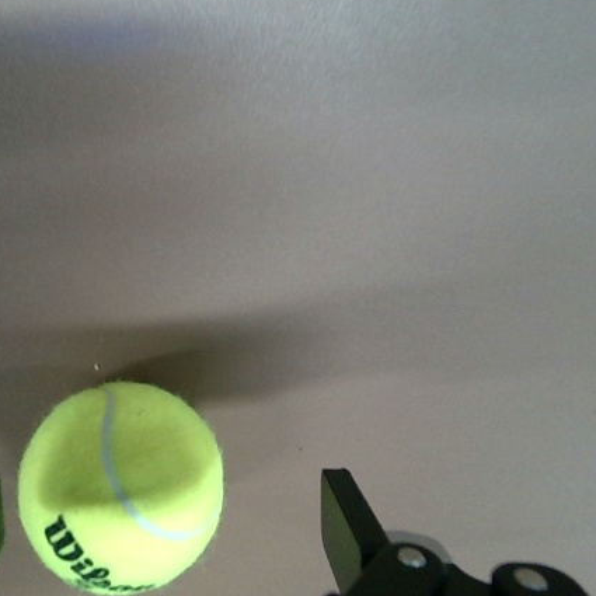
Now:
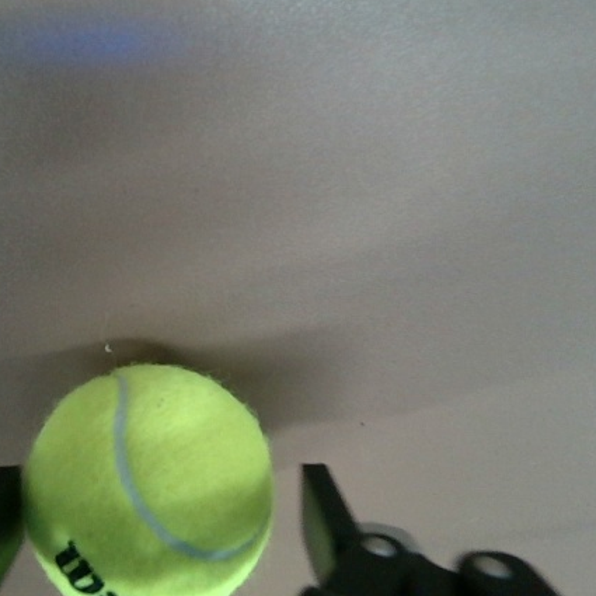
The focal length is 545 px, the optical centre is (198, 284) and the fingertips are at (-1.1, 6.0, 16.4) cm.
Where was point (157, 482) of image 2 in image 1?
[134, 473]
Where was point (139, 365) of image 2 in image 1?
[124, 382]
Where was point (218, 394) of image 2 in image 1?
[185, 410]
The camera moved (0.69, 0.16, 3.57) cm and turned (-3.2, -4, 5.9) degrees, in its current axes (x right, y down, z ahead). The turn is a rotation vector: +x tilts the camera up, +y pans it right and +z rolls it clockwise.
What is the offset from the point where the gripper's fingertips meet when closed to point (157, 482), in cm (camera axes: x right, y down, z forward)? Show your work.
Same point in image 1: (134, 473)
Lens distortion: small
With the camera's turn undone = (134, 473) rotated by (3.2, 4, -5.9) degrees = (191, 442)
Parallax in y = 442 - 482 = -40 px
Pixels from centre = 442 - 284 = 158 px
Depth = (focal length * move down - pixels from centre * move ahead) / parallax = (545 * 0.16 - 158 * 3.57) / (-40) = (87.2 - 564.06) / (-40) = -476.86 / (-40) = 11.9 cm
Right of the camera = (x - centre x) * depth / focal length = (157 - 198) * 11.9 / 545 = -0.9 cm
Down from the camera = (y - centre y) * depth / focal length = (482 - 284) * 11.9 / 545 = 4.3 cm
Offset = (right, down, depth) - fingertips = (-0.9, 4.3, 11.9) - (-1.1, 6.0, 16.4) = (0.2, -1.7, -4.5) cm
Would closing now pinch that exact spot? no
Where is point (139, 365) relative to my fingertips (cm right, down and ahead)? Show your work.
Same point in image 1: (124, 382)
Lens distortion: small
With the camera's turn undone = (124, 382) rotated by (3.2, 4, -5.9) degrees = (172, 355)
Parallax in x = 172 - 139 = 33 px
Pixels from centre = 172 - 198 = -26 px
Depth = (focal length * move right - pixels from centre * move ahead) / parallax = (545 * 0.69 - (-26) * 3.57) / 33 = (376.05 - (-92.82)) / 33 = 468.87 / 33 = 14.2 cm
Right of the camera = (x - centre x) * depth / focal length = (139 - 198) * 14.2 / 545 = -1.5 cm
Down from the camera = (y - centre y) * depth / focal length = (365 - 284) * 14.2 / 545 = 2.1 cm
Offset = (right, down, depth) - fingertips = (-1.5, 2.1, 14.2) - (-1.1, 6.0, 16.4) = (-0.4, -3.9, -2.2) cm
Would closing now pinch that exact spot? no
